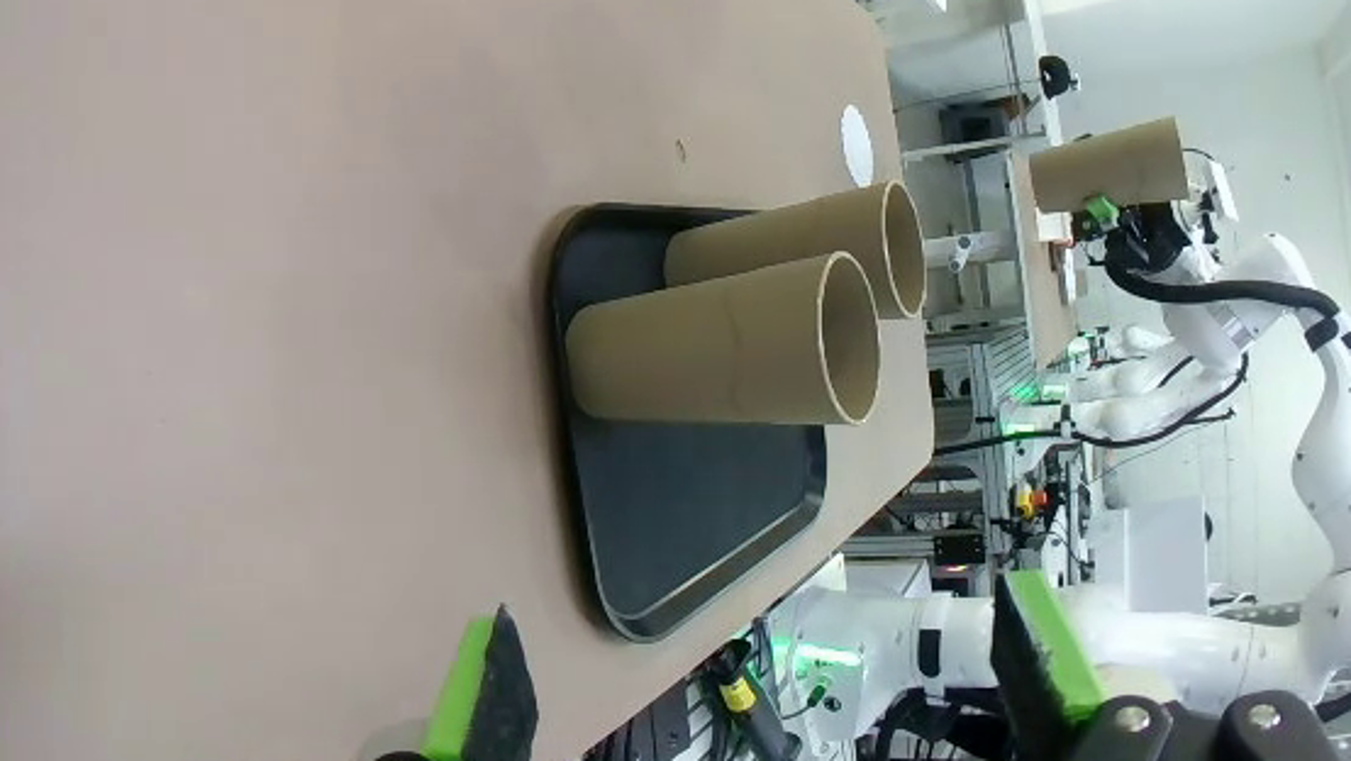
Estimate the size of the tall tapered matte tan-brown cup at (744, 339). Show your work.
Real size: about 17.0 cm
Edges: (566, 339), (879, 339)
Size in the image = 879 - 566 = 313 px
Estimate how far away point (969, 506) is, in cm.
253.4
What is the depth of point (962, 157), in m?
4.507
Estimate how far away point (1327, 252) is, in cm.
480.5
